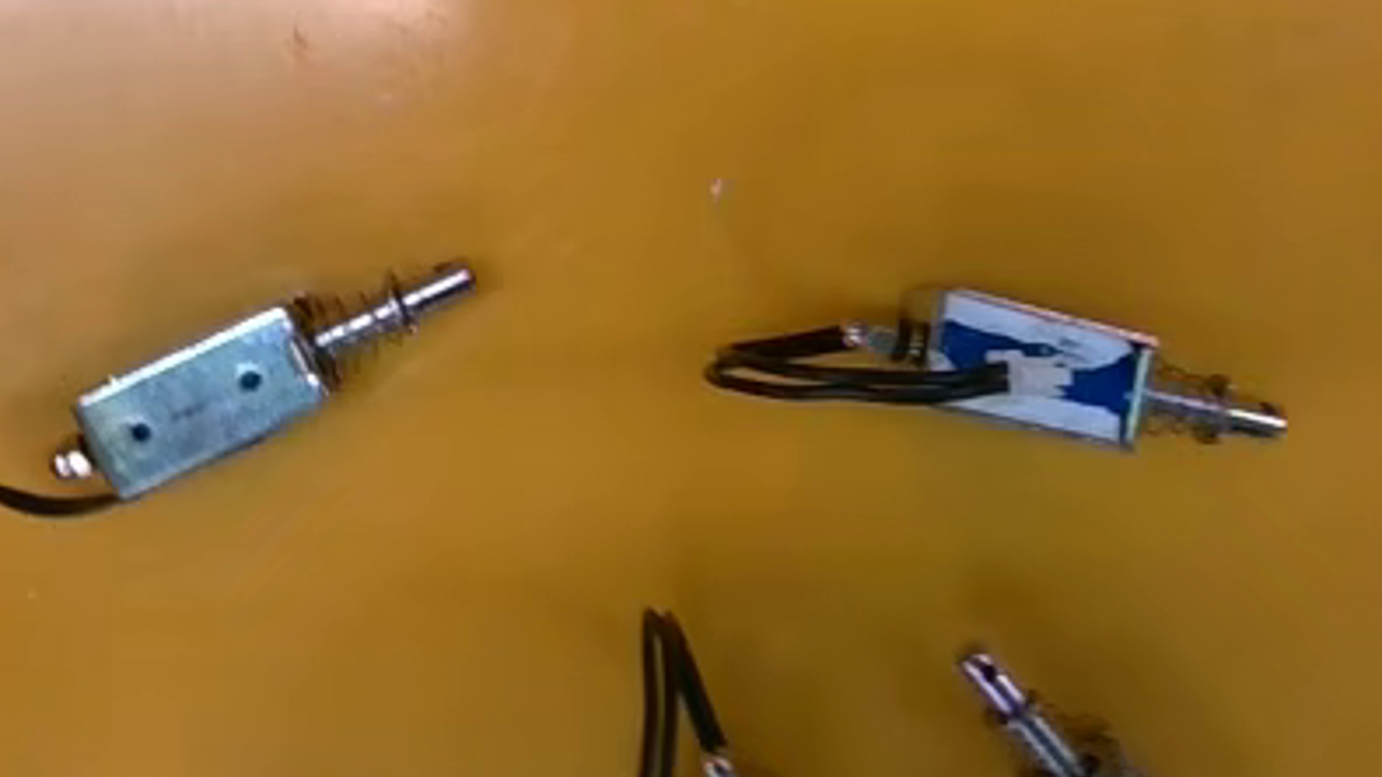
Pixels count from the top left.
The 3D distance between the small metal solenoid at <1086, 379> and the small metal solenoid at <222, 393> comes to 11.0 cm.
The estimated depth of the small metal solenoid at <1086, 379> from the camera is 17.6 cm.
